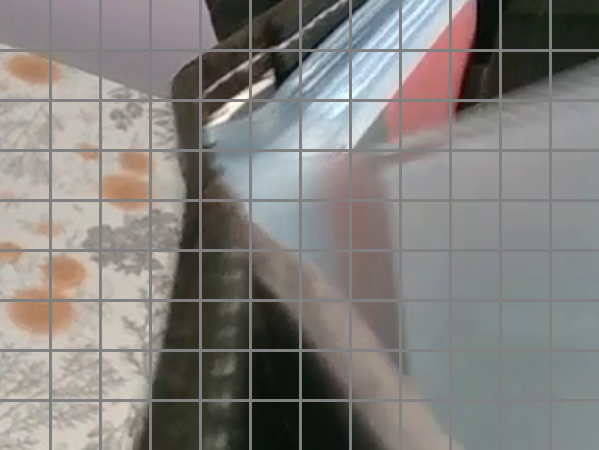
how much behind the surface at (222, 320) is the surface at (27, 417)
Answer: about 43.4 cm
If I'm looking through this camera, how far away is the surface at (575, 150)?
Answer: about 11.9 cm
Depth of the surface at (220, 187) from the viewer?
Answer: about 7.7 cm
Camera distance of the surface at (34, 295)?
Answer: about 57.2 cm
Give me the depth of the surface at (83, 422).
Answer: about 50.7 cm
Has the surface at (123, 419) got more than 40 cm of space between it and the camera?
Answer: yep
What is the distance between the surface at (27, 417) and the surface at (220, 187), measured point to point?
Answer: about 45.9 cm
